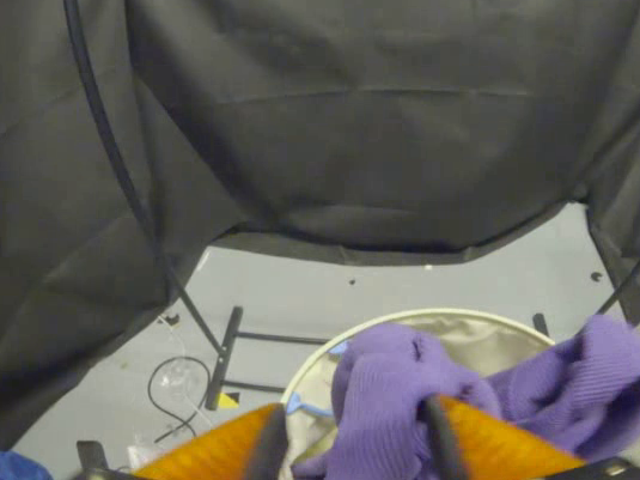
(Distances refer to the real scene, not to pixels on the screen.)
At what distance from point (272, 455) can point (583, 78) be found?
3.671 feet

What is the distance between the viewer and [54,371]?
908 millimetres

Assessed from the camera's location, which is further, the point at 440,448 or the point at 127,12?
the point at 127,12

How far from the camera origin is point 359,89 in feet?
2.915

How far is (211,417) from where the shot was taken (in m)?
0.904

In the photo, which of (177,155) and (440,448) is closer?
(440,448)

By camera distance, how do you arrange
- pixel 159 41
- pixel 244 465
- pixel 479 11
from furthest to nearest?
1. pixel 159 41
2. pixel 479 11
3. pixel 244 465

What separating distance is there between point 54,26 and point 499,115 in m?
1.186

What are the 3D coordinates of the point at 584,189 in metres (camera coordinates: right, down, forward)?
(0.895, -0.180, 1.063)

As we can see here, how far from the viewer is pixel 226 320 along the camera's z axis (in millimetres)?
1089

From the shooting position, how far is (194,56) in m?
0.876

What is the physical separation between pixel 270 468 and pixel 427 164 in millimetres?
981

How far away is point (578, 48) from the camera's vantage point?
0.706 meters

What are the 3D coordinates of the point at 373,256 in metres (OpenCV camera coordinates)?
(0.167, 0.061, 1.183)

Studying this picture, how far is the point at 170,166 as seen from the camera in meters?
1.016

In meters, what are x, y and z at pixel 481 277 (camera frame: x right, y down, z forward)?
(0.498, 0.137, 1.106)

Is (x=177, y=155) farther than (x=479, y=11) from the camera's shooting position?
Yes

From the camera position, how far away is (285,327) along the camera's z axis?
1.062 meters

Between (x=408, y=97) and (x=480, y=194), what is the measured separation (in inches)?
14.90

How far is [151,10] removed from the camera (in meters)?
0.785

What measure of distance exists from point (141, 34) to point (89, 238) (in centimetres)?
65.1

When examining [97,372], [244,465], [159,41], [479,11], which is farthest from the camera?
[97,372]

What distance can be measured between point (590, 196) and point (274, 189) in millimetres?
1086
